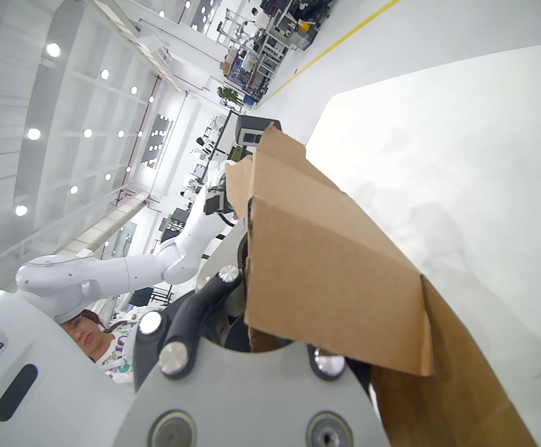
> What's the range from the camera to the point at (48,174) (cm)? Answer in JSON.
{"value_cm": 360.0}
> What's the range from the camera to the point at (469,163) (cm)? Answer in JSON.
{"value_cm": 23.2}
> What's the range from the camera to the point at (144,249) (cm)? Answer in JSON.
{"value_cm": 570.9}
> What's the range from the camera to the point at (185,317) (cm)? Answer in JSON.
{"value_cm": 6.8}
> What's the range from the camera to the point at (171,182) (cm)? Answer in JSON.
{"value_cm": 598.1}
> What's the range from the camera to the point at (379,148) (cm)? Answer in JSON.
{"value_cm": 37.1}
